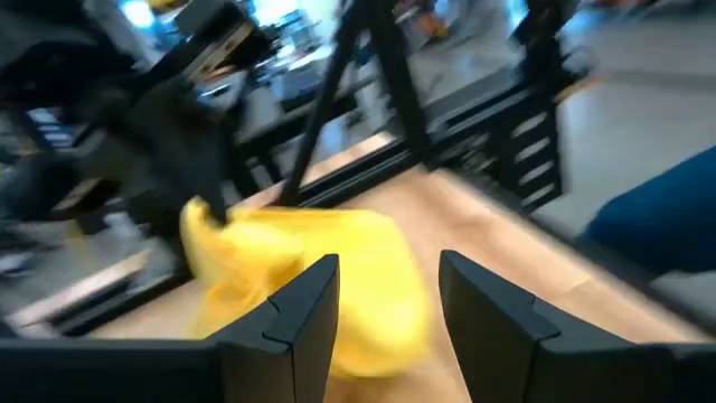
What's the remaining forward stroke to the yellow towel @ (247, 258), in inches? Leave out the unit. 3.3
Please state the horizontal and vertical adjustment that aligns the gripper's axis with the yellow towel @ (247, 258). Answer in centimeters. left 7.3, then down 4.1
